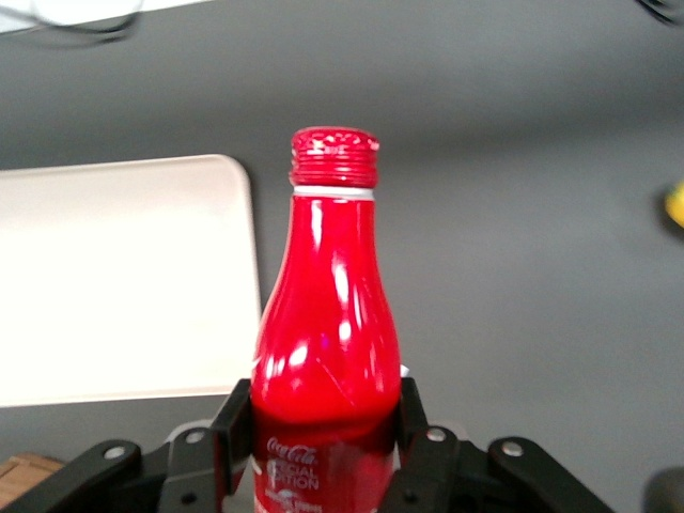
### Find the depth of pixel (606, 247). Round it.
44 cm, roughly.

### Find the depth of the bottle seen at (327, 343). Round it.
12 cm, roughly.

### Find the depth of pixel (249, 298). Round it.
45 cm, roughly.

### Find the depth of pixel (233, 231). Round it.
45 cm, roughly.

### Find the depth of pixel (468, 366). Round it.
46 cm, roughly.

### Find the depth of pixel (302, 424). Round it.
12 cm, roughly.

